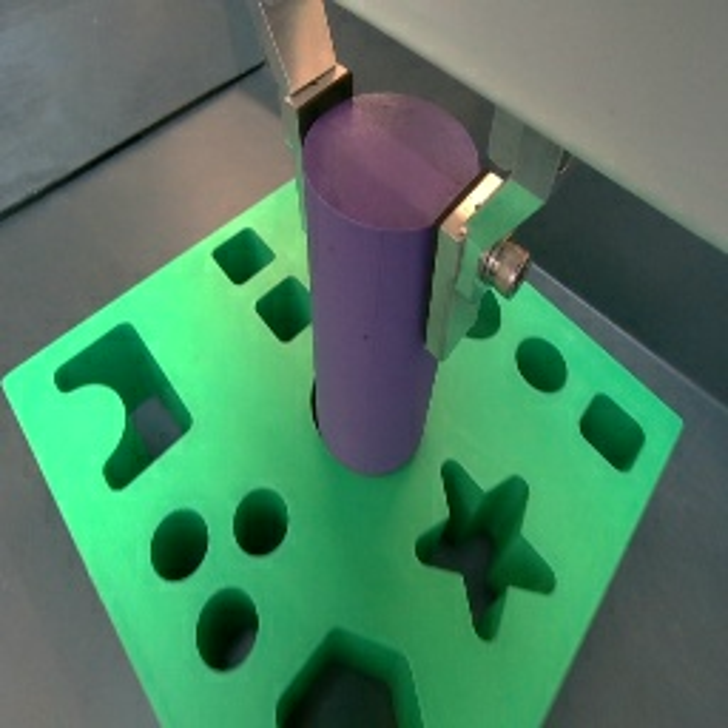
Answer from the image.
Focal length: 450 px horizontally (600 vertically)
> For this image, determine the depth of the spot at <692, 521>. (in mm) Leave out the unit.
246
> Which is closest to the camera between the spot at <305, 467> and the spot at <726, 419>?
spot at <305, 467>
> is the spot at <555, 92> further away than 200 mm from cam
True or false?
false
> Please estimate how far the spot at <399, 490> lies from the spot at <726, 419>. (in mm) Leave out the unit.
236
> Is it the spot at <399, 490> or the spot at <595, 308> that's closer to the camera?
spot at <399, 490>
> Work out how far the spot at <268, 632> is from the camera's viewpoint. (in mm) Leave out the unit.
159
